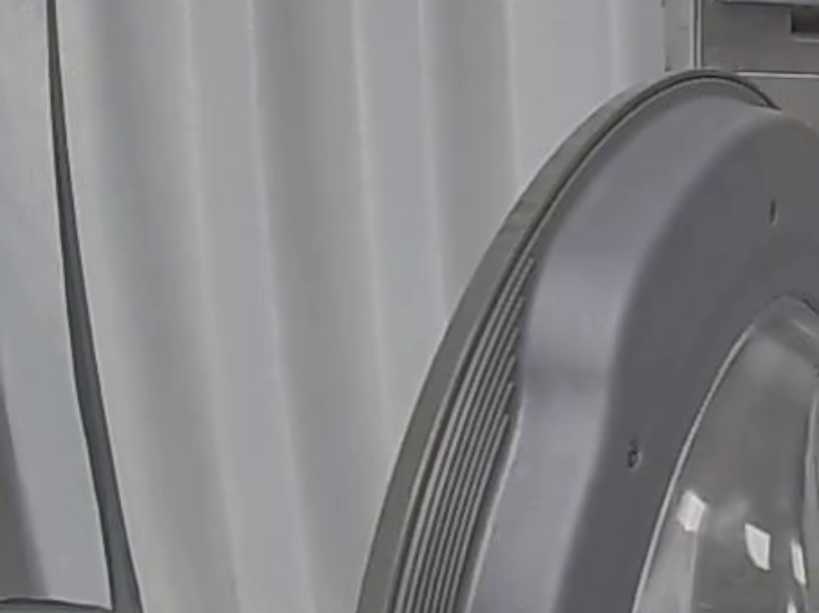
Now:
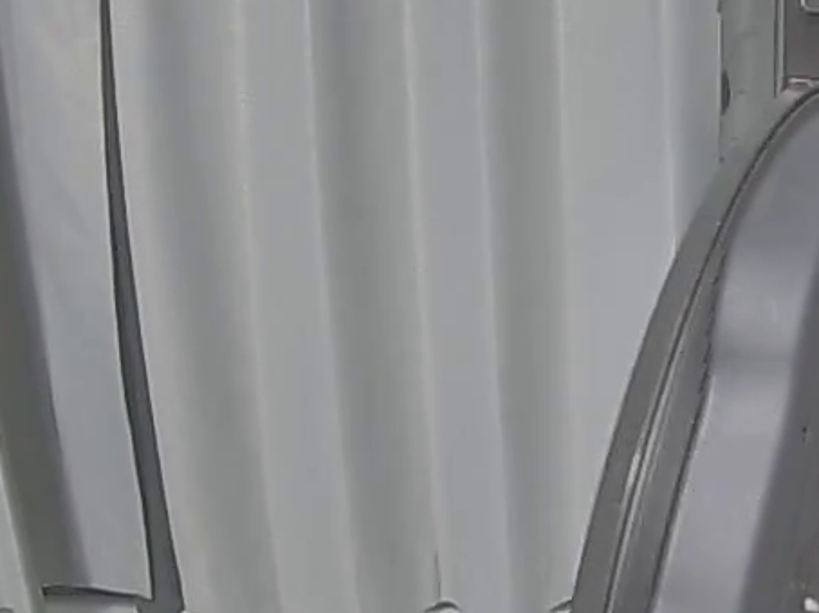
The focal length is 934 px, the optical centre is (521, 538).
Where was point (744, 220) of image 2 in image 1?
[566, 220]
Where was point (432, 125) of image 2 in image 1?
[379, 128]
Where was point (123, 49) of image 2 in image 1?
[70, 56]
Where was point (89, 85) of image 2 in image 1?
[37, 93]
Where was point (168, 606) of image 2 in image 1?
out of view
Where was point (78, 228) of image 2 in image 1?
[30, 236]
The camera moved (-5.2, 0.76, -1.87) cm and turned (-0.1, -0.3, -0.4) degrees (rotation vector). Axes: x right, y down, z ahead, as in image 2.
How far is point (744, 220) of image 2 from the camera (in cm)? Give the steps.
Same point in image 1: (566, 220)
Lens distortion: too large to triangulate
Depth ≈ 26.5 cm
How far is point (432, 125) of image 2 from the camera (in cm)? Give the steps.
Same point in image 1: (379, 128)
Lens distortion: too large to triangulate
Depth ≈ 108.3 cm
